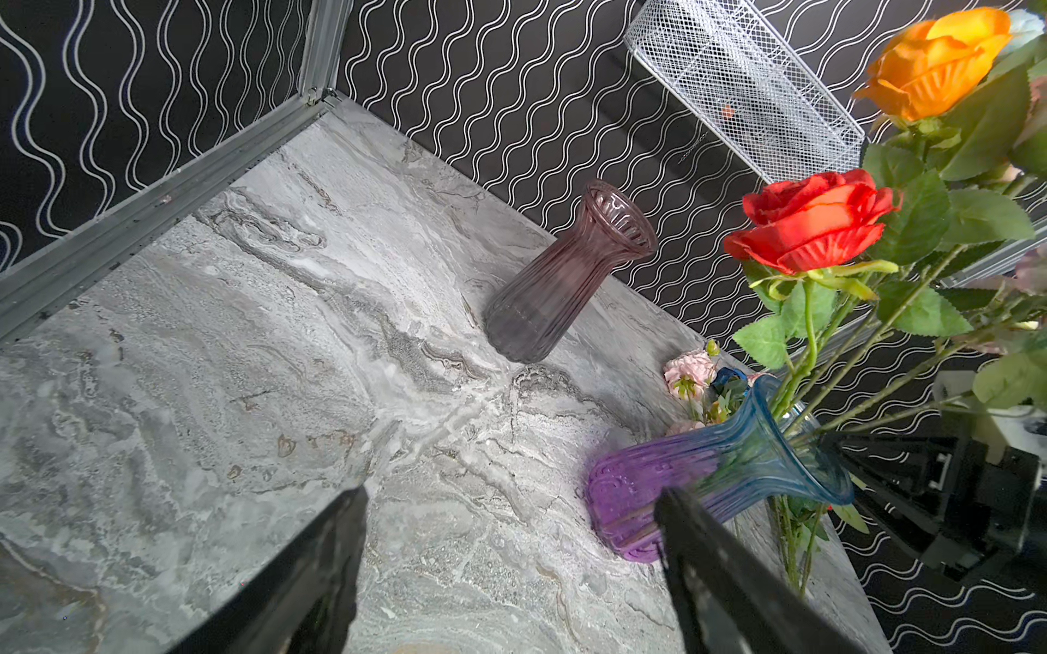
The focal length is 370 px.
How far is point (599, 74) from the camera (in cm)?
60.6
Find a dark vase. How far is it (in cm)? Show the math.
Pixel: (536, 305)
Endpoints: (492, 346), (634, 205)
Span in the image = sqrt((634 - 492)^2 + (346 - 205)^2) = 200 px
Real span ≈ 22.8 cm
Depth = focal length * real span / span in the image = 370 * 22.8 / 200 = 42.2 cm
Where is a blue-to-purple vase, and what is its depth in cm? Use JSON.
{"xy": [732, 461], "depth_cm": 30.6}
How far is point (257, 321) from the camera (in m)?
0.330
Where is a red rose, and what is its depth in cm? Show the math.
Pixel: (816, 216)
Endpoints: (801, 181), (818, 268)
Span in the image = sqrt((818 - 801)^2 + (268 - 181)^2) = 89 px
Real span ≈ 5.0 cm
Depth = focal length * real span / span in the image = 370 * 5.0 / 89 = 20.8 cm
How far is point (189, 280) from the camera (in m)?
0.319
